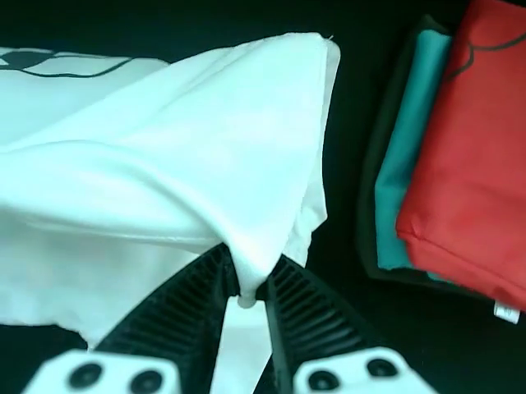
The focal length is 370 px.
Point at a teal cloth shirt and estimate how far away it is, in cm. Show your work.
Pixel: (430, 57)
Edges: (386, 268), (426, 30)
Apparent span = sqrt((426 - 386)^2 + (268 - 30)^2) = 241 px
Actual span ≈ 13.9 cm
Distance = focal length * actual span / apparent span = 370 * 13.9 / 241 = 21.3 cm
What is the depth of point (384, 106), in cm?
23.5
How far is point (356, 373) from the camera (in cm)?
7.4
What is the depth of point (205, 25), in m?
0.24
